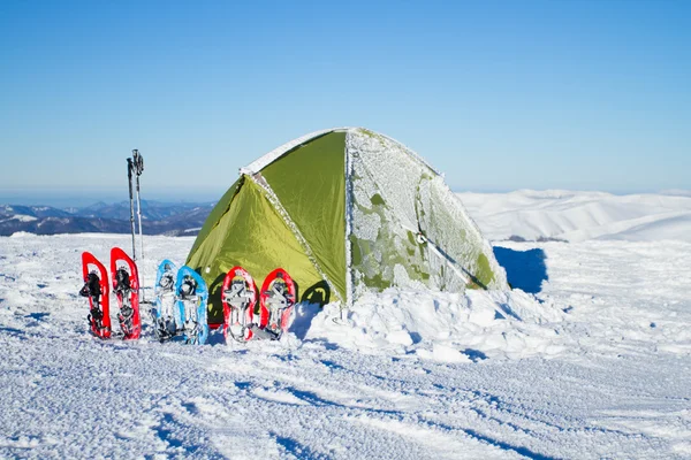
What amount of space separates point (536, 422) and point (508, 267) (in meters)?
10.6

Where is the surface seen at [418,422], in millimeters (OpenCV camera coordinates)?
(625, 1648, 4375)

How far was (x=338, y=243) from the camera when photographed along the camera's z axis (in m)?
8.45

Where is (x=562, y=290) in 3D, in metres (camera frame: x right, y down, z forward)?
(4.89, 1.36, 11.54)

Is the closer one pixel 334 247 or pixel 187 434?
pixel 187 434

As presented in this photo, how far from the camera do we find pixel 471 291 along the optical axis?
29.7 feet

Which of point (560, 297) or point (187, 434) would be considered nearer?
point (187, 434)

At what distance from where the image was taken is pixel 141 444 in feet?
12.9

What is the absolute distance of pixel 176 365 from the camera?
5.98m

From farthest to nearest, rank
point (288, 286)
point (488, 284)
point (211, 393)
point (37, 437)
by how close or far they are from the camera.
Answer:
1. point (488, 284)
2. point (288, 286)
3. point (211, 393)
4. point (37, 437)

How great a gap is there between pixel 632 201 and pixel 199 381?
79.7 metres

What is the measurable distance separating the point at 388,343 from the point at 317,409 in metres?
2.54

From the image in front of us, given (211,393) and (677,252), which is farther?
(677,252)

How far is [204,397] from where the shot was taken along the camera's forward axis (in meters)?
4.95

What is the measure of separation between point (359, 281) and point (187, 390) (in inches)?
146

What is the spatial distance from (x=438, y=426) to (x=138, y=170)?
22.4 feet

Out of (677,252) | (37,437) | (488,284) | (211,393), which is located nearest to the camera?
(37,437)

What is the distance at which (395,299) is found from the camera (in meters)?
8.09

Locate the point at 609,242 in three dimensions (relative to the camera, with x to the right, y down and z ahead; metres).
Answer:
(10.06, 0.46, 19.50)

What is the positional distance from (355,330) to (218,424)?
3.18 metres

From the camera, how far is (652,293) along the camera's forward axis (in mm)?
11242

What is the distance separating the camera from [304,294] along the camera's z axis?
831 centimetres

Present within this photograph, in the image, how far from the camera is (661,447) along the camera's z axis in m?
3.92
